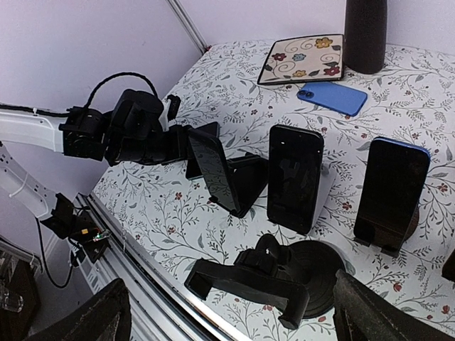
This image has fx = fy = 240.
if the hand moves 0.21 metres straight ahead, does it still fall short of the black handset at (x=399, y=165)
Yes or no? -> no
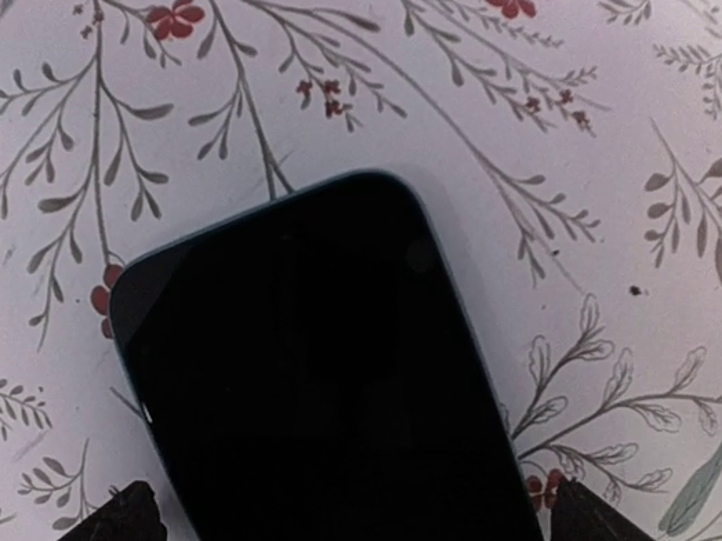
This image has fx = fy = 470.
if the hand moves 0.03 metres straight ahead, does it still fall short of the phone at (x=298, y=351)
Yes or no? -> no
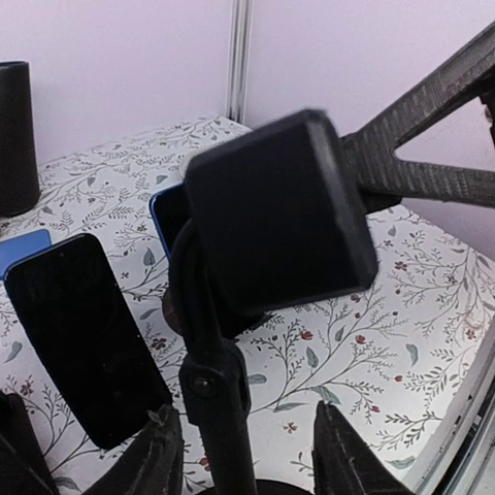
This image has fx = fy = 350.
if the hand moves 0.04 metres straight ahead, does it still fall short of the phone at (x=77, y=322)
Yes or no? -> yes
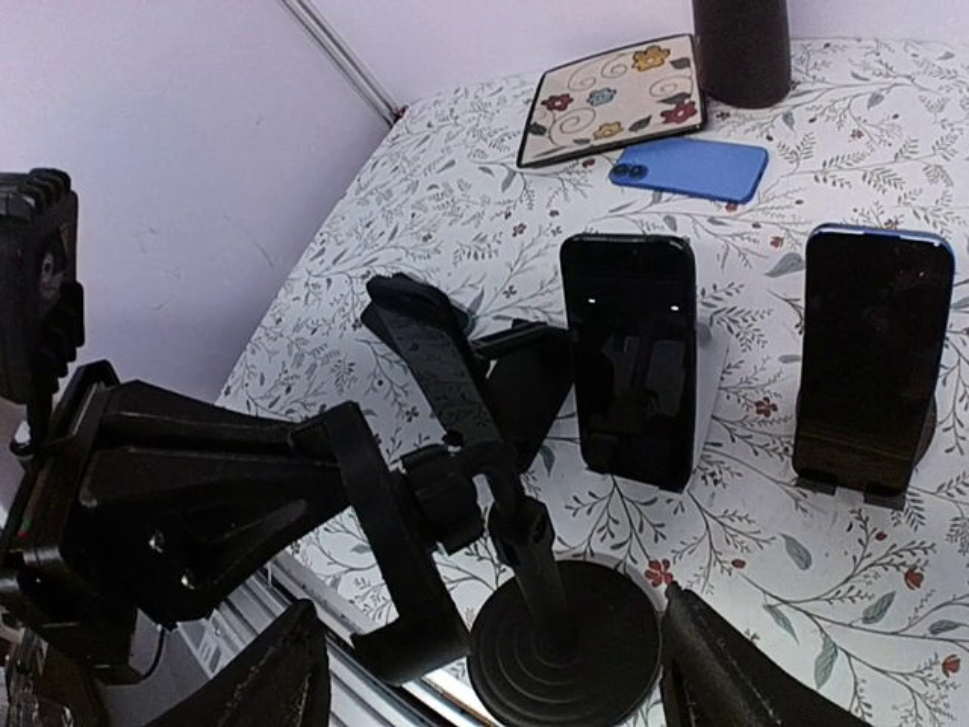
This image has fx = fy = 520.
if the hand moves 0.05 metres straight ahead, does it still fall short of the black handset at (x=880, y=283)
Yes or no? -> yes
